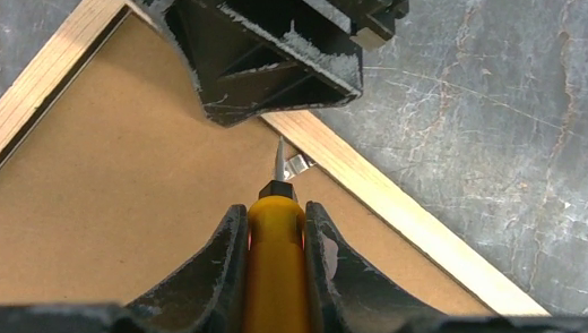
- Between point (69, 332) and point (413, 162), how far is it?
a. 400 millimetres
b. 215 millimetres
- b
- In the actual world, point (365, 218) is how far from point (422, 240)?
a. 85 millimetres
b. 48 millimetres
c. 27 millimetres
- c
- How far away from the viewer does point (365, 218) sit?
a. 145 millimetres
b. 348 millimetres
c. 225 millimetres
d. 94 millimetres
- c
- I need to know if point (422, 240) is closer than 100 millimetres to the camera.
a. Yes
b. No
- b
- Which has the larger depth value, point (582, 194) or point (69, 332)?
a. point (69, 332)
b. point (582, 194)
- b
- I want to know how far point (145, 239) is from point (582, 194).
a. 209 millimetres
b. 26 millimetres
c. 52 millimetres
d. 105 millimetres
- a
